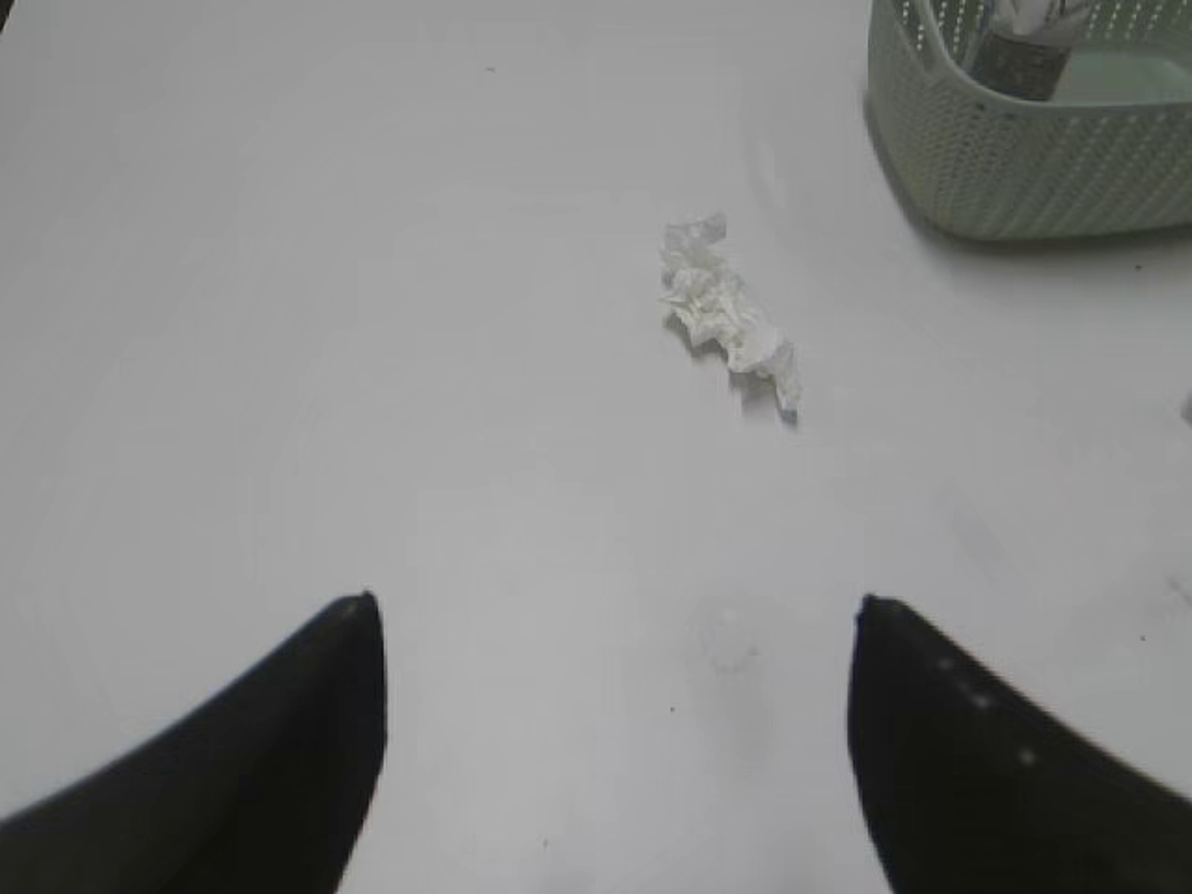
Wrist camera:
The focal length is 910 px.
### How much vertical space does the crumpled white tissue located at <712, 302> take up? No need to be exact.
4 centimetres

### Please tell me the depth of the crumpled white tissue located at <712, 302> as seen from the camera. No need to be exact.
39 centimetres

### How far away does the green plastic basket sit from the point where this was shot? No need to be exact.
37 centimetres

